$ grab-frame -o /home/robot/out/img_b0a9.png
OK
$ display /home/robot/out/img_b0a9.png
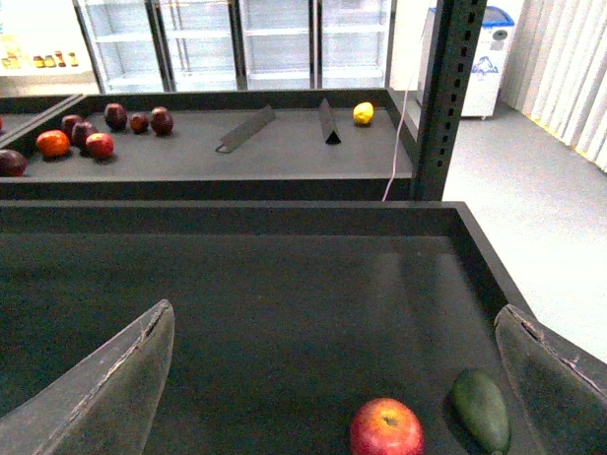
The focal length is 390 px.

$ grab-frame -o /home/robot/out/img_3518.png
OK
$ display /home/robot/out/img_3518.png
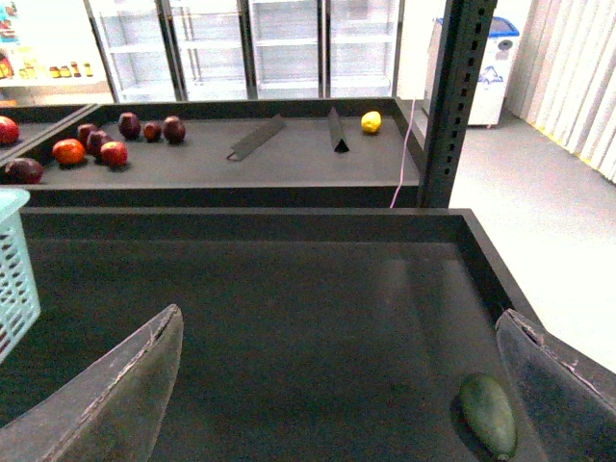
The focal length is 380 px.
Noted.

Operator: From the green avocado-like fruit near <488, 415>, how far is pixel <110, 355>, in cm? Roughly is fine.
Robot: 48 cm
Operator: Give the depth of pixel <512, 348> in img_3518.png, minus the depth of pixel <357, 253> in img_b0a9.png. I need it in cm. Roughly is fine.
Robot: -68 cm
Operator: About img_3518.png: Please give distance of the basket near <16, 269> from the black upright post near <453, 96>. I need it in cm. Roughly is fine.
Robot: 71 cm
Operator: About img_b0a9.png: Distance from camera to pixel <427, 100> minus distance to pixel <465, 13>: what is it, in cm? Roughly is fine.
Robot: 11 cm
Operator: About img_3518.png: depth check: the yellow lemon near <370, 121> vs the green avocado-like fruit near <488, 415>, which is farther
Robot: the yellow lemon
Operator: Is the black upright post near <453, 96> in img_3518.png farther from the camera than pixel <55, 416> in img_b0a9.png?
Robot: yes
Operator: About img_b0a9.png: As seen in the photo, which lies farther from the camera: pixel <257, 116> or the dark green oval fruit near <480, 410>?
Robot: pixel <257, 116>
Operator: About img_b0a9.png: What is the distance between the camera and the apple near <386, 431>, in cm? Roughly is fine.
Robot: 41 cm
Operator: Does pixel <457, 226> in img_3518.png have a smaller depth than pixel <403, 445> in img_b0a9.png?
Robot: no
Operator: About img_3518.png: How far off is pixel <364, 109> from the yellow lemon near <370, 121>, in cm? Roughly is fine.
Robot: 19 cm
